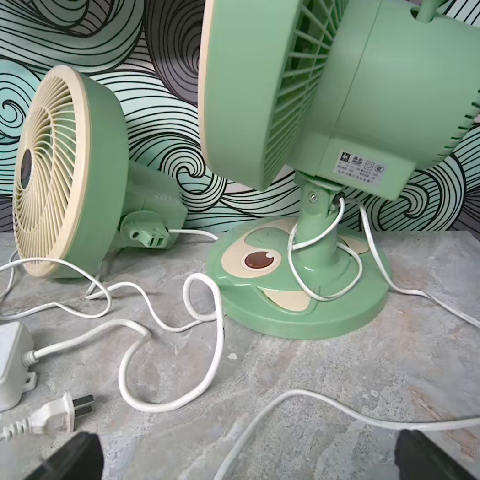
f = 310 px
end effector to the white plug at pixel (61, 410) axial = 10.9 centimetres
the white plug at pixel (61, 410) side relative to gripper (left/right) = left
